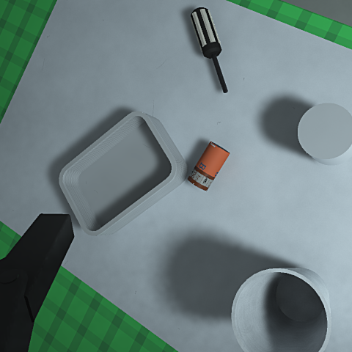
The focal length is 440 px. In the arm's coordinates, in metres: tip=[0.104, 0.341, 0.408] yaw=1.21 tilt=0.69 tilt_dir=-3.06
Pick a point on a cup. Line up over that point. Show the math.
Cup: pixel (282, 311)
Where the gripper would land if lowered vertically: (328, 217)
Gap right in the image ≈ -0.047 m
Gap up in the image ≈ -0.100 m
Image right, in the arm's axes = (cos(yaw), sin(yaw)) = (cos(1.21), sin(1.21)) = (0.353, 0.936)
Image up, in the arm's axes = (-sin(yaw), cos(yaw)) = (-0.936, 0.353)
Move = gap right × image right + gap up × image up = -0.047 × (0.353, 0.936) + (-0.100) × (-0.936, 0.353) = (0.077, -0.079) m
Goal = tip + move = (0.104, 0.341) + (0.077, -0.079) = (0.181, 0.262) m
Distance to move = √(0.077² + (-0.079)²) = 0.110 m
Lined up already (within 0.02 m)? 0.110 ≥ 0.02, so no
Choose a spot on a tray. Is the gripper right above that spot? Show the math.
Tray: pixel (122, 174)
Where the gripper would land if lowered vertically: (328, 217)
Gap right in the image ≈ -0.247 m
Gap up in the image ≈ 0.046 m
Image right, in the arm's axes = (cos(yaw), sin(yaw)) = (cos(1.21), sin(1.21)) = (0.353, 0.936)
Image up, in the arm's axes = (-sin(yaw), cos(yaw)) = (-0.936, 0.353)
Move = gap right × image right + gap up × image up = -0.247 × (0.353, 0.936) + 0.046 × (-0.936, 0.353) = (-0.130, -0.215) m
Goal = tip + move = (0.104, 0.341) + (-0.130, -0.215) = (-0.026, 0.126) m
Distance to move = √((-0.130)² + (-0.215)²) = 0.251 m
Lined up (within 0.02 m)? 0.251 ≥ 0.02, so no
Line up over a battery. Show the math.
Battery: pixel (208, 166)
Where the gripper would land if lowered vertically: (328, 217)
Gap right in the image ≈ -0.126 m
Gap up in the image ≈ 0.054 m
Image right, in the arm's axes = (cos(yaw), sin(yaw)) = (cos(1.21), sin(1.21)) = (0.353, 0.936)
Image up, in the arm's axes = (-sin(yaw), cos(yaw)) = (-0.936, 0.353)
Move = gap right × image right + gap up × image up = -0.126 × (0.353, 0.936) + 0.054 × (-0.936, 0.353) = (-0.095, -0.099) m
Goal = tip + move = (0.104, 0.341) + (-0.095, -0.099) = (0.009, 0.242) m
Distance to move = √((-0.095)² + (-0.099)²) = 0.137 m
Lined up already (within 0.02 m)? 0.137 ≥ 0.02, so no
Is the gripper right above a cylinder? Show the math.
Cylinder: pixel (327, 134)
Where the gripper would land if lowered vertically: (328, 217)
Gap right in the image ≈ 0.005 m
Gap up in the image ≈ 0.079 m
Image right, in the arm's axes = (cos(yaw), sin(yaw)) = (cos(1.21), sin(1.21)) = (0.353, 0.936)
Image up, in the arm's axes = (-sin(yaw), cos(yaw)) = (-0.936, 0.353)
Move = gap right × image right + gap up × image up = 0.005 × (0.353, 0.936) + 0.079 × (-0.936, 0.353) = (-0.072, 0.033) m
Goal = tip + move = (0.104, 0.341) + (-0.072, 0.033) = (0.032, 0.374) m
Distance to move = √((-0.072)² + 0.033²) = 0.079 m
Lined up (within 0.02 m)? 0.079 ≥ 0.02, so no
